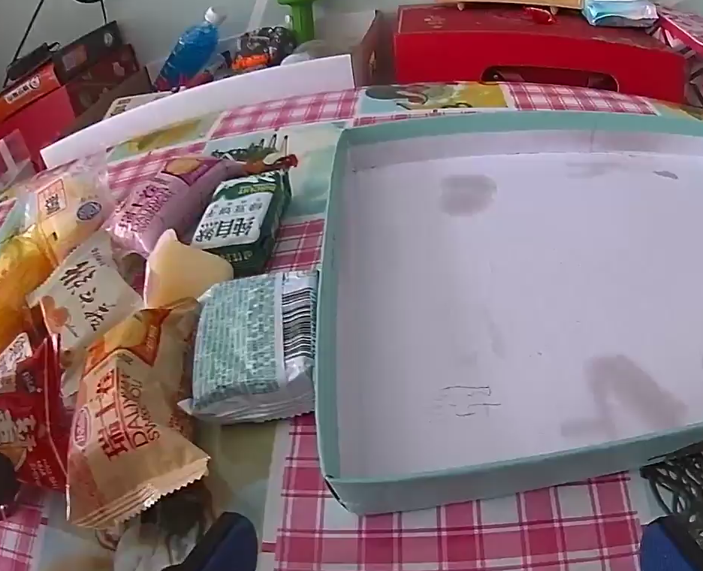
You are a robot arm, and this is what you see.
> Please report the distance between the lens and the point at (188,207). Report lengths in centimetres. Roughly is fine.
Close to 28 cm.
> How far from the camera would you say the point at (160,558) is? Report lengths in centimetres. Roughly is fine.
Roughly 14 cm.
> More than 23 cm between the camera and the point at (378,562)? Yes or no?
No
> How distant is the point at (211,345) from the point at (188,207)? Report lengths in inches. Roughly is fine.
That's roughly 5 in.
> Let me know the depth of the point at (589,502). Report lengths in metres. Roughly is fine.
About 0.12 m from the camera.
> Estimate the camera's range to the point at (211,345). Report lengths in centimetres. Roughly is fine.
The camera is 17 cm from the point at (211,345).
